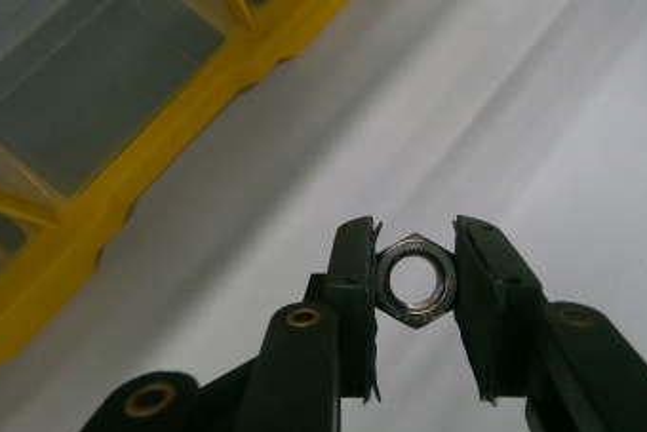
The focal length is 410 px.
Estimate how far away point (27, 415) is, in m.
0.174
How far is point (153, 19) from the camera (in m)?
0.158
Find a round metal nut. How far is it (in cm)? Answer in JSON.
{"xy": [419, 313], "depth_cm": 9.7}
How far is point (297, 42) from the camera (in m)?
0.207
